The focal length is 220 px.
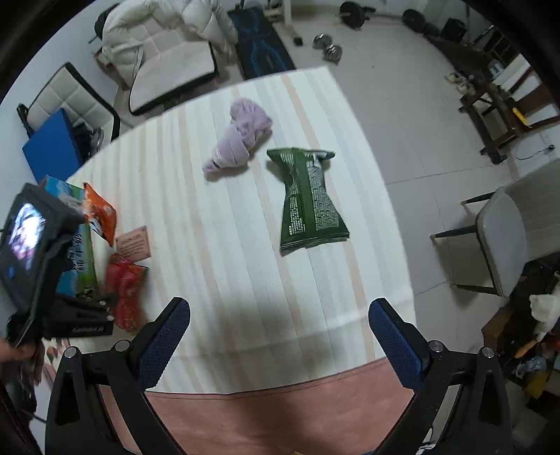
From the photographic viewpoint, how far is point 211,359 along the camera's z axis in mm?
264

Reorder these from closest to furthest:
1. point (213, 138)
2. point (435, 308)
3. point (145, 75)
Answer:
point (213, 138)
point (145, 75)
point (435, 308)

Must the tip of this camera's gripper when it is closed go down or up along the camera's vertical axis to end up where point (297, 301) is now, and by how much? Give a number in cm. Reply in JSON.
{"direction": "down", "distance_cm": 4.3}

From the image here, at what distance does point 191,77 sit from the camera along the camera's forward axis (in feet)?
2.120

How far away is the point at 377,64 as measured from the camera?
3.412 ft

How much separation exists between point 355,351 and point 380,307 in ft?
0.688

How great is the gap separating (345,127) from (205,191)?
22.1 cm

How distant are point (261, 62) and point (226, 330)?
4.348 feet

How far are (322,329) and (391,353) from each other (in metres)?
0.193

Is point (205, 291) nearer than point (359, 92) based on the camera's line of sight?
Yes

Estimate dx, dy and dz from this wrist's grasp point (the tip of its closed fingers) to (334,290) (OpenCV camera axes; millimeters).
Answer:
(70, 30, 132)

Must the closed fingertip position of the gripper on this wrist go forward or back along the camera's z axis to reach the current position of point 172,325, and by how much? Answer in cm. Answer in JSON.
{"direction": "back", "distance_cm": 4.5}

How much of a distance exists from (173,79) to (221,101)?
2.204 feet

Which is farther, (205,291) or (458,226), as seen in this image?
(458,226)

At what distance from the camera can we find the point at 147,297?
0.276m

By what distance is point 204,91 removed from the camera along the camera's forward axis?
3.559ft

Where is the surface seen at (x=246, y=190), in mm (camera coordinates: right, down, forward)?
(-42, -61, 278)

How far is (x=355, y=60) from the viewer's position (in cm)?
105.0

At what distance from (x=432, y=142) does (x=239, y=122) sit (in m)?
1.308

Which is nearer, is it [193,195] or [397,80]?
[193,195]

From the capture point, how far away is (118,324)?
0.253 metres

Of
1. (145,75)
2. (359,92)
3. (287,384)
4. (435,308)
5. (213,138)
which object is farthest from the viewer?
(359,92)

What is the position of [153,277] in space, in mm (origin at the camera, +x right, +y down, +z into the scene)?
(-184, 59, 277)

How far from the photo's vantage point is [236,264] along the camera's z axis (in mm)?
272

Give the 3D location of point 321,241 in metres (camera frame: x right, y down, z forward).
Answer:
(0.054, 0.005, 0.267)

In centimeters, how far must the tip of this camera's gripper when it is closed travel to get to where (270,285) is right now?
14.0

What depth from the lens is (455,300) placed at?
910mm
